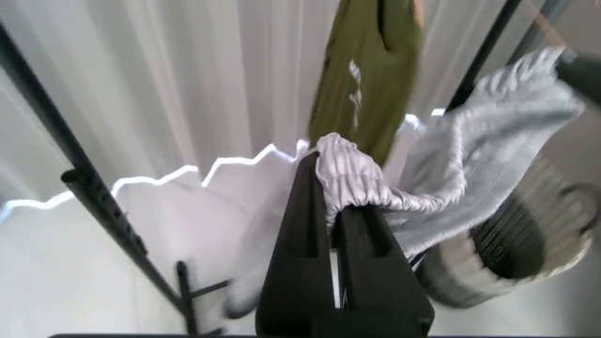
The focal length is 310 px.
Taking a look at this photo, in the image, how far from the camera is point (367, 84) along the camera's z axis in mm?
427

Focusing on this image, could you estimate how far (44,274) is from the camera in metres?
1.012

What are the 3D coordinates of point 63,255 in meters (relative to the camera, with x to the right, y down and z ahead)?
(-0.833, 0.311, 1.060)

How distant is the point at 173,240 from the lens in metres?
1.129

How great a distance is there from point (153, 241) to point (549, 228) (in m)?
1.266

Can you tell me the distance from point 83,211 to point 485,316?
1530mm

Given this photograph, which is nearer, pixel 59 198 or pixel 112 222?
pixel 112 222

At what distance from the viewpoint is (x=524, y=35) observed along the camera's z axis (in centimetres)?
119.6

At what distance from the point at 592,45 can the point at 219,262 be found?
1620mm

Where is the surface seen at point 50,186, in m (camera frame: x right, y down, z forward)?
(-0.935, 0.068, 1.128)

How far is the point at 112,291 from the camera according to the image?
99.4cm

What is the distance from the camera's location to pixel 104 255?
1070 millimetres

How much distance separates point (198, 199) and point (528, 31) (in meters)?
1.479

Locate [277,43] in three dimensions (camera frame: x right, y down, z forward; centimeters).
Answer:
(-7.4, -43.7, 106.1)

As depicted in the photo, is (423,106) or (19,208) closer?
(19,208)

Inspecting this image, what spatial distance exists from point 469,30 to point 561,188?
0.863m

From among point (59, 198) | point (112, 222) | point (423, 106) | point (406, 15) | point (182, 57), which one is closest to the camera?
point (406, 15)

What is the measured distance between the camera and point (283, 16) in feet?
3.259

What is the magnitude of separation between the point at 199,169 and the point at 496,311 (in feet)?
4.080

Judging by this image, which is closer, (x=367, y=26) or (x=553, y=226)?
(x=367, y=26)

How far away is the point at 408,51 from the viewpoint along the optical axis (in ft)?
1.231

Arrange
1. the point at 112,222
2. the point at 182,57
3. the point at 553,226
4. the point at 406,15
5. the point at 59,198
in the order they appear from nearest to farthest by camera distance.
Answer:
the point at 406,15, the point at 112,222, the point at 553,226, the point at 182,57, the point at 59,198

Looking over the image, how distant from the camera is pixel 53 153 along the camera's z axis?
1036mm
